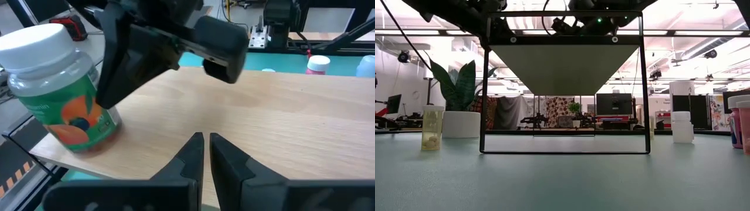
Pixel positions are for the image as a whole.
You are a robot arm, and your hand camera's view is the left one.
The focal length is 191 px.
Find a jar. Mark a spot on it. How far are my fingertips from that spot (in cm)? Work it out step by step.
Where the fingertips would meet: at (206, 140), depth ≈ 11.0 cm
Jar: at (55, 88), depth ≈ 14.6 cm
Ahead = object depth - fingertip depth = 14.6 - 11.0 = 3.6 cm
Right of the fingertips ≈ -11.4 cm
Down from the fingertips ≈ -3.4 cm
Total distance = √(ahead² + right² + down²) = √(3.6² + (-11.4)² + (-3.4)²) = 12.4 cm
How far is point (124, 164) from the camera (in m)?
0.18
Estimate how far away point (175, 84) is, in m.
0.27
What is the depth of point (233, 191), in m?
0.07
